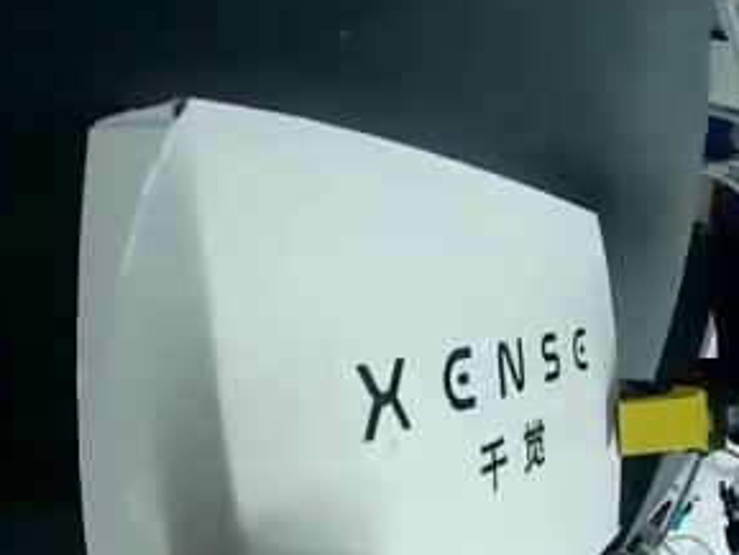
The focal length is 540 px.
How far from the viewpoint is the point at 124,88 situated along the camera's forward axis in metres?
0.116

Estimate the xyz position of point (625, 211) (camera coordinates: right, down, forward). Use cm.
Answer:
(19.4, -5.8, 37.7)

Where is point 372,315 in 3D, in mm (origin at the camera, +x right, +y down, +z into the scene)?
(1, 8, 116)

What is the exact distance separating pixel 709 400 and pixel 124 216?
0.277m

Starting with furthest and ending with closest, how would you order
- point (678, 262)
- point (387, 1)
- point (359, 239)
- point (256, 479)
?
point (678, 262)
point (387, 1)
point (359, 239)
point (256, 479)

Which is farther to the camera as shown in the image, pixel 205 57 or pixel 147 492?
pixel 205 57

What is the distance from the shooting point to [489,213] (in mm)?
155

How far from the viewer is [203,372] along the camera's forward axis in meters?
0.091

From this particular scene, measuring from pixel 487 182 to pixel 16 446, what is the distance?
14.8cm

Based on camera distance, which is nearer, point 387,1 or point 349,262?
point 349,262

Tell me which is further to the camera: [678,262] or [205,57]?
[678,262]

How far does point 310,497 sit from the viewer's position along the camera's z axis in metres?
0.101

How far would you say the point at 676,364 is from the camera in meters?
0.981

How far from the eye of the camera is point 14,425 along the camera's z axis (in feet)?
0.358

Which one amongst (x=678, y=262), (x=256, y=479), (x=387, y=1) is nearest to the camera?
(x=256, y=479)

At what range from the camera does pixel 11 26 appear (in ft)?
0.302

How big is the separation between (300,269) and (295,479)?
41mm

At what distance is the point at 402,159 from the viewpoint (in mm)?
128

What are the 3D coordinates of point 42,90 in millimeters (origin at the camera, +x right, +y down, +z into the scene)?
(-70, -47, 102)

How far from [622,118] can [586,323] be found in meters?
0.210

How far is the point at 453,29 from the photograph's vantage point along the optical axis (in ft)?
0.647

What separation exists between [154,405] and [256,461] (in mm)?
24

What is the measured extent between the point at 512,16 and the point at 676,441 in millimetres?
215
